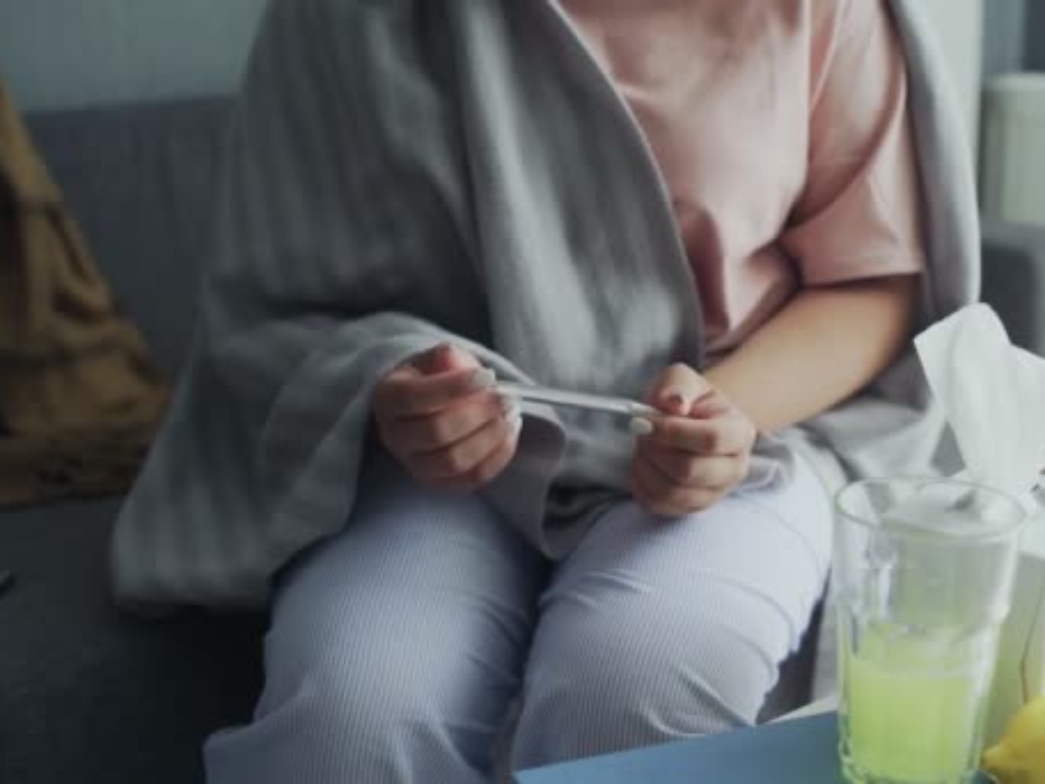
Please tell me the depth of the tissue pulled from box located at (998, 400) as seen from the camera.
132cm
